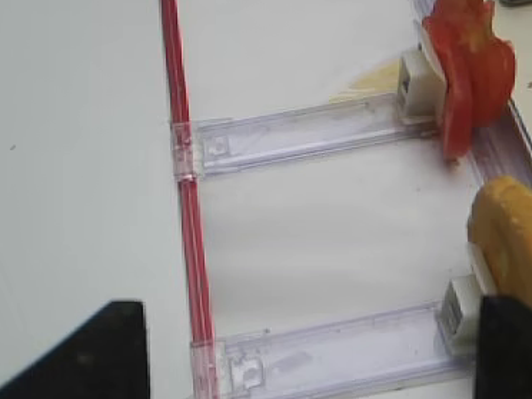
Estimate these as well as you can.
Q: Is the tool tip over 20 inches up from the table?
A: No
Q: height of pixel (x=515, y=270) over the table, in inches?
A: 3.0 inches
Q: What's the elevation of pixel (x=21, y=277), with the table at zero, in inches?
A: 0.0 inches
